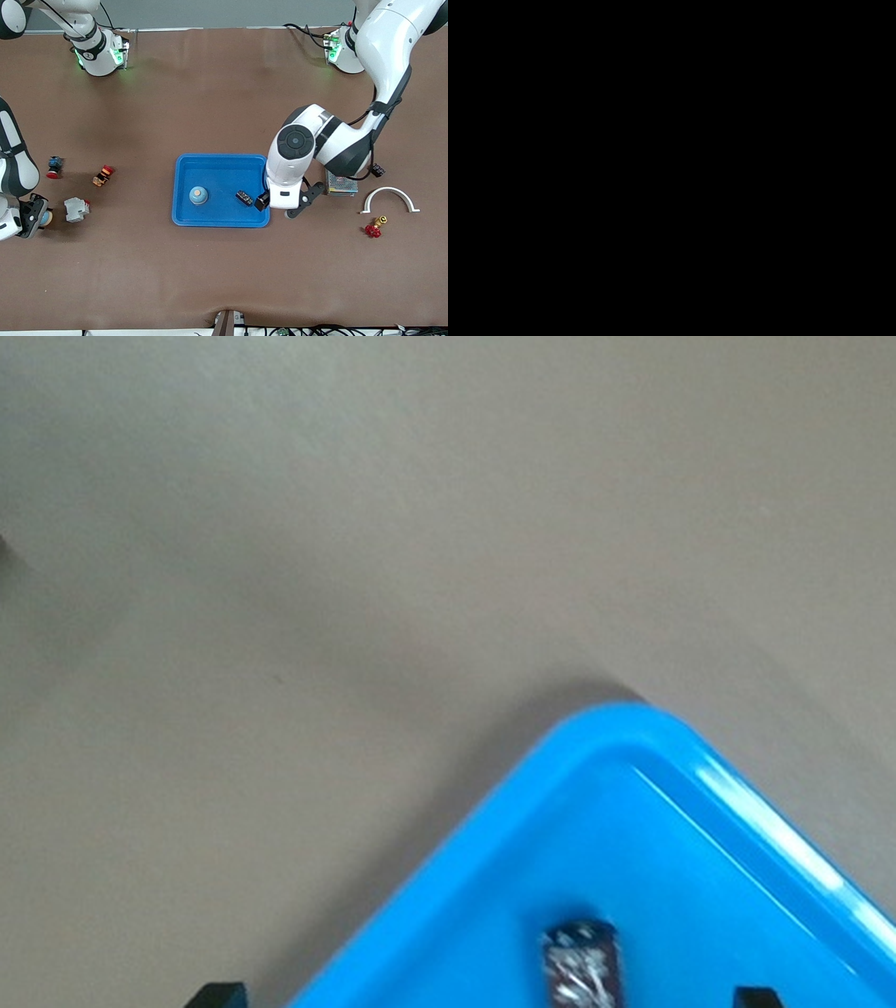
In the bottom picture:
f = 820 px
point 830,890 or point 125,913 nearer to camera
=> Point 830,890 is nearer.
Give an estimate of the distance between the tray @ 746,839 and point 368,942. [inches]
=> Roughly 5.5 in.
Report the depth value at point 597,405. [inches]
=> The camera is 12.0 in from point 597,405.
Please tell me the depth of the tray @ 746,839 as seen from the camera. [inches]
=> Looks like 10.9 in.
